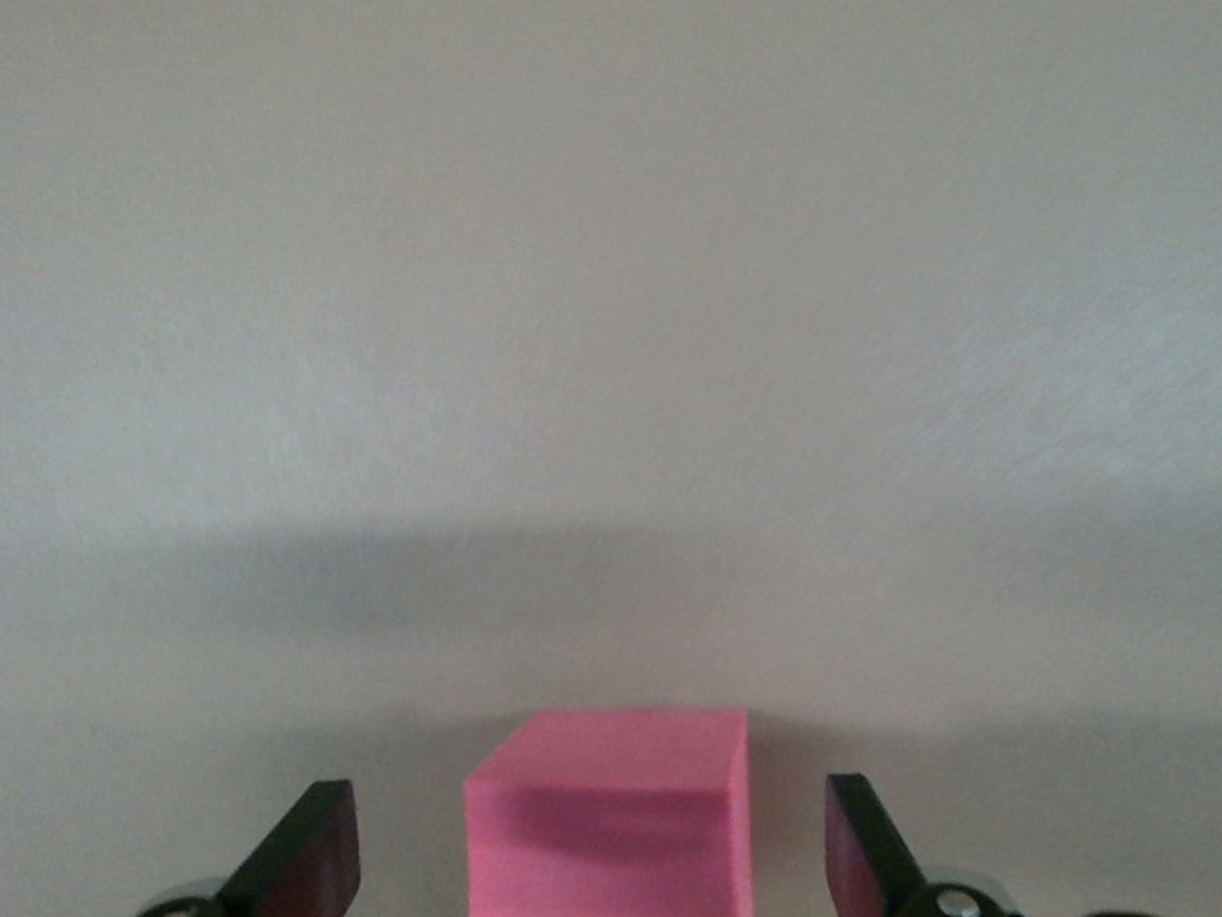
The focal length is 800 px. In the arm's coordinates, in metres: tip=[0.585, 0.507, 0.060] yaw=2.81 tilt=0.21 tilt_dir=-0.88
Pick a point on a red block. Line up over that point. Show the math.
Red block: pixel (611, 845)
Spot straight below the gripper: (601, 775)
Gap right in the picture: about 0.003 m
Gap up in the picture: about -0.013 m
Picture right, in the arm's axes = (cos(yaw), sin(yaw)) = (cos(2.81), sin(2.81)) = (-0.946, 0.326)
Picture up, in the arm's axes = (-sin(yaw), cos(yaw)) = (-0.326, -0.946)
Move = gap right * picture right + gap up * picture up = 0.003 * (-0.946, 0.326) + (-0.013) * (-0.326, -0.946) = (0.001, 0.013) m
Target = tip + move = (0.585, 0.507) + (0.001, 0.013) = (0.586, 0.520) m
Distance to move = sqrt(0.001^2 + 0.013^2) = 0.013 m
Lined up to begin with (within 0.02 m)? 0.013 < 0.02, so yes
